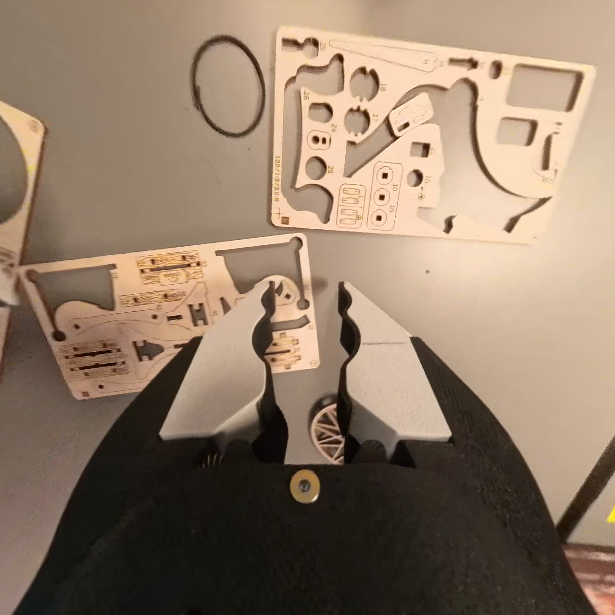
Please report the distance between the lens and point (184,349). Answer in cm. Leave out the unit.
8.9
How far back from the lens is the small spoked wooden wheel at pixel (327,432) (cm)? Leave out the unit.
19.2
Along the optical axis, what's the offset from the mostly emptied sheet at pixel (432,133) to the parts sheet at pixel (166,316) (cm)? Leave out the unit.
2.4
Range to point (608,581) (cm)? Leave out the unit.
24.7
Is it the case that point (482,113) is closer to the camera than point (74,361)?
yes
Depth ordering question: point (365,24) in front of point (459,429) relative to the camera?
no
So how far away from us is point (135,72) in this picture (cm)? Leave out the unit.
12.6
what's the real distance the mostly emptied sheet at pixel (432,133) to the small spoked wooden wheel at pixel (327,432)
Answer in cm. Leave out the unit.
20.2
